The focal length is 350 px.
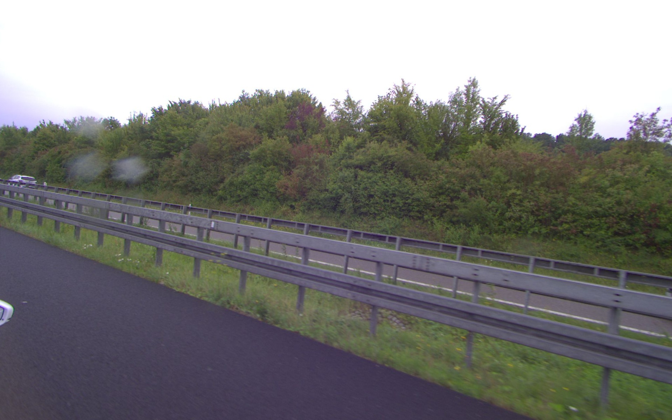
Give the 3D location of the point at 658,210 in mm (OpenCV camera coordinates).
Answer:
(14861, -395, 16005)

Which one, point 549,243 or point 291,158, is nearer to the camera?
point 549,243

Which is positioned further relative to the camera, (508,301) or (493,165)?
(493,165)

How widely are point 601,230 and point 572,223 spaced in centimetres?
126

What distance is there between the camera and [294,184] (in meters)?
26.8

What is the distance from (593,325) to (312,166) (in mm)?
22340

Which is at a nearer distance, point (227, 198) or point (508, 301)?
point (508, 301)

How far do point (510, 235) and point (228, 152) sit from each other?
24138 millimetres

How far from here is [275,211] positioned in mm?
27511

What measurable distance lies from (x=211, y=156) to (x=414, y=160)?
19340 millimetres

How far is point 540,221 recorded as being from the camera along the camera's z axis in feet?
65.3

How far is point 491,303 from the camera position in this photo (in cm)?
713

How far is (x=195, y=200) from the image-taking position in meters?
32.4

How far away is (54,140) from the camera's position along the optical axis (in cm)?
6042

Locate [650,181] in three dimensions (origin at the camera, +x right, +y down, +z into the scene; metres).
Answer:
(16.12, -1.90, 17.79)

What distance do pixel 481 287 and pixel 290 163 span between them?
95.3 feet

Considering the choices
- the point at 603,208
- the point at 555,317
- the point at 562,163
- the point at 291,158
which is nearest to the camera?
the point at 555,317

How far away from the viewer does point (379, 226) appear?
2285cm

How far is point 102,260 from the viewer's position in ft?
24.2

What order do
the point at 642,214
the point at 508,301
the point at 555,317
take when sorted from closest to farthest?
the point at 555,317 < the point at 508,301 < the point at 642,214

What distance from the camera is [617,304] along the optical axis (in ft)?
11.2

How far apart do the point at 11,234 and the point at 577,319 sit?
1367 centimetres

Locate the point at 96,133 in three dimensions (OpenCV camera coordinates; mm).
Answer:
(-37478, -12947, 53786)
